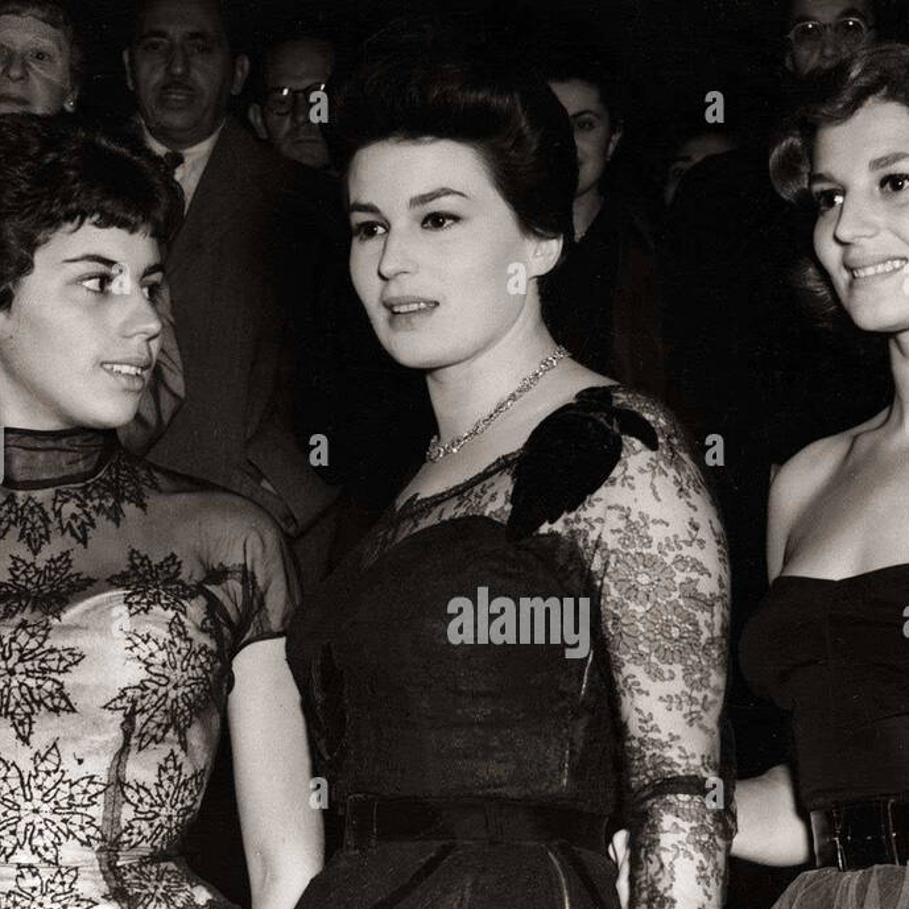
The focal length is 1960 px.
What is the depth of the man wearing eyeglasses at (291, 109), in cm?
283.0
